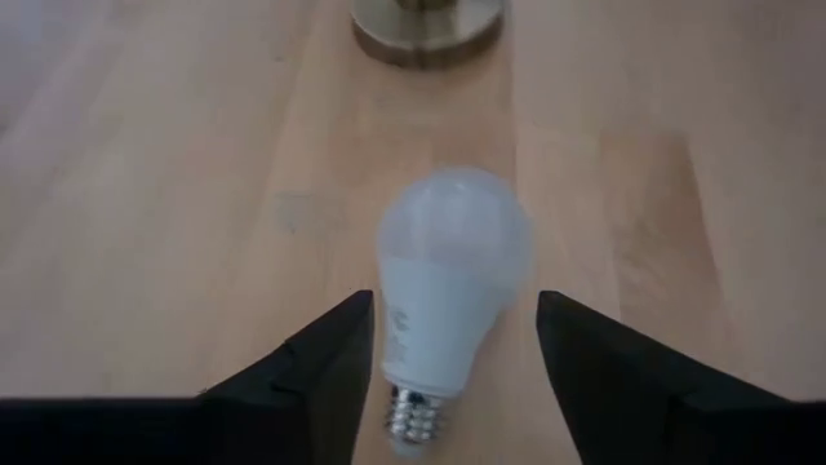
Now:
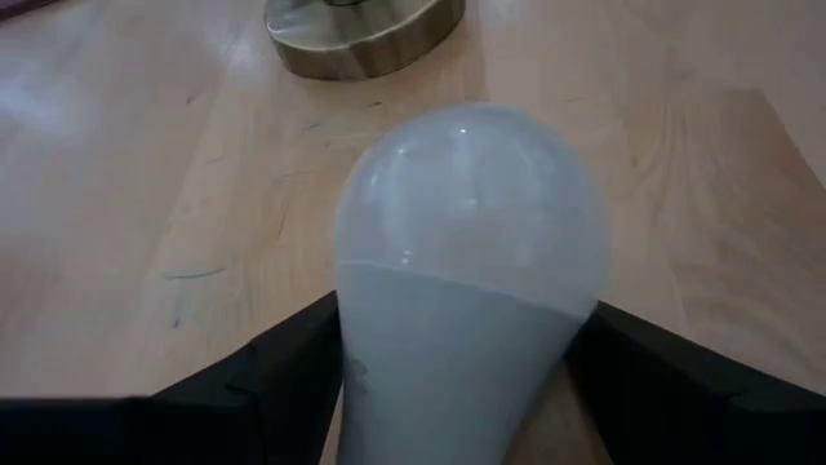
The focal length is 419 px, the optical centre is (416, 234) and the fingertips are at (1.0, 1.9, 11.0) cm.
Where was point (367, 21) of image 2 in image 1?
[427, 28]
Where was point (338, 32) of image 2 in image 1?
[402, 31]
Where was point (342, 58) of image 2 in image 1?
[404, 54]
